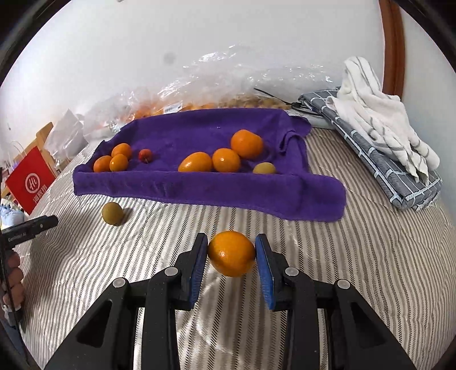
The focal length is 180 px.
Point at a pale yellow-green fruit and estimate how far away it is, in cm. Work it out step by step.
Pixel: (264, 168)
Edges: (254, 168), (275, 168)
Apparent size = 275 - 254 = 21 px
Actual size: about 2.3 cm
Distance = focal length * actual size / apparent size = 180 * 2.3 / 21 = 19.7 cm
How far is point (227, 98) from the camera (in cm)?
36.0
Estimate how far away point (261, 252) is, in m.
0.10
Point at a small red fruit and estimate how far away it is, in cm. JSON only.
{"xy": [145, 155], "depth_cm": 24.6}
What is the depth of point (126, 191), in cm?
20.1
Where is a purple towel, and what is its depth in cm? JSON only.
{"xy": [205, 191], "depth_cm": 17.6}
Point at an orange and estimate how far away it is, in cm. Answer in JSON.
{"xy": [231, 253], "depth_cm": 10.4}
